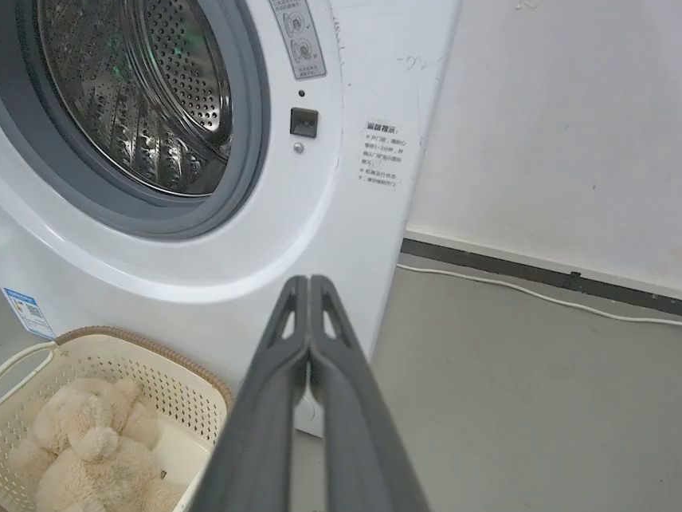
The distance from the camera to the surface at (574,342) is 32.1 inches.
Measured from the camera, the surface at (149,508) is 17.2 inches away.
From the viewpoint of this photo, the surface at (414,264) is 38.0 inches away.
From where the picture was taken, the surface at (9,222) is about 18.2 inches away.
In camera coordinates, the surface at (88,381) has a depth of 19.5 inches.
